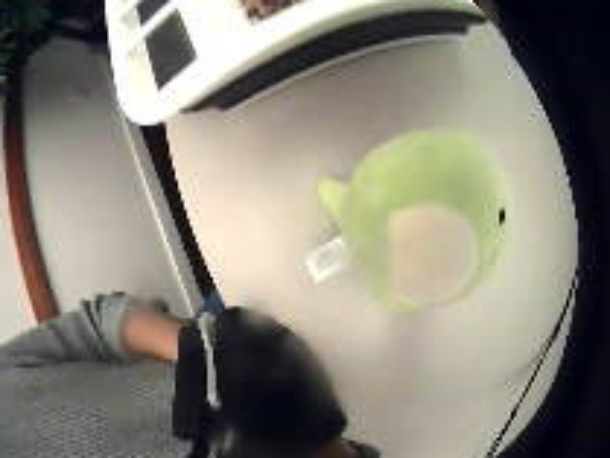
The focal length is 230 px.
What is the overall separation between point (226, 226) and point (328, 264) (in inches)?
4.98

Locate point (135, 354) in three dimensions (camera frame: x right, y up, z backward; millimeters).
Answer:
(-256, -212, -261)

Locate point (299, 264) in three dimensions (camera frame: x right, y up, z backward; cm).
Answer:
(-0.5, -3.5, -23.9)

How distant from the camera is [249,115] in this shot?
23.2cm

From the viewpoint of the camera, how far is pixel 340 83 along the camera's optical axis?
200 mm

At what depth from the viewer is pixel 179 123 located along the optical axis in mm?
260

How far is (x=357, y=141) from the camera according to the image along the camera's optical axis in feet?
0.681

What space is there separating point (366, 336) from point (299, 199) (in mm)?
151

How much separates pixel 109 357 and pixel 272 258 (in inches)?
13.01

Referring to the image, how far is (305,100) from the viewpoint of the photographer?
214mm

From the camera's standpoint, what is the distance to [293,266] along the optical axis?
24.1cm

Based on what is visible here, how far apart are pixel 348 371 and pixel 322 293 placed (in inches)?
3.74

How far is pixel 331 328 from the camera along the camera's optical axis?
234 millimetres

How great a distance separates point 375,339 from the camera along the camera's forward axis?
22.2cm

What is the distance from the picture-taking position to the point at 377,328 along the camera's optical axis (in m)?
0.221

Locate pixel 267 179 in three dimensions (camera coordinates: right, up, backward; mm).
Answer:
(-37, 52, -238)

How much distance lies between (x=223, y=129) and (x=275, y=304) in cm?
21.1

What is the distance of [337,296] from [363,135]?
0.148m
